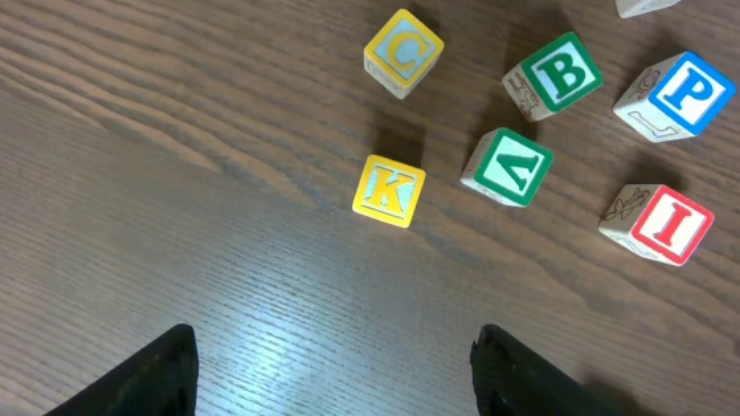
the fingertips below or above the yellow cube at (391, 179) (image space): Below
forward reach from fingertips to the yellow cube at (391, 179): 13 cm
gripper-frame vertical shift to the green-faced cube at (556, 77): Up: 3 cm
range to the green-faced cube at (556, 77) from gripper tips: 18 cm
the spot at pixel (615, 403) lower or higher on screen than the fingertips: Lower
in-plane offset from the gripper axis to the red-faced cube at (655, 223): Right: 16 cm, down: 3 cm
